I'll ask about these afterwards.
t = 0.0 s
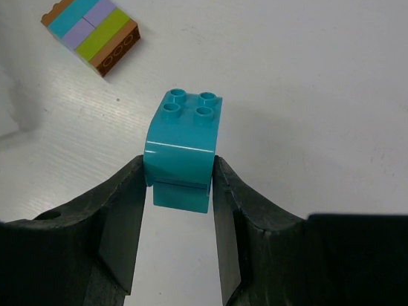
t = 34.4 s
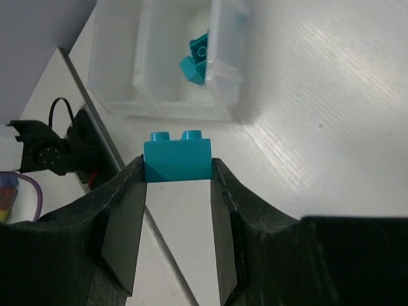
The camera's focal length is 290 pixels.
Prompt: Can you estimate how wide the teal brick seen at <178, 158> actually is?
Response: 0.019 m.

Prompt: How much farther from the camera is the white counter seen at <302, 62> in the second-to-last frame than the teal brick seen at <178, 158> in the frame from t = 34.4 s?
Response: 0.196 m.

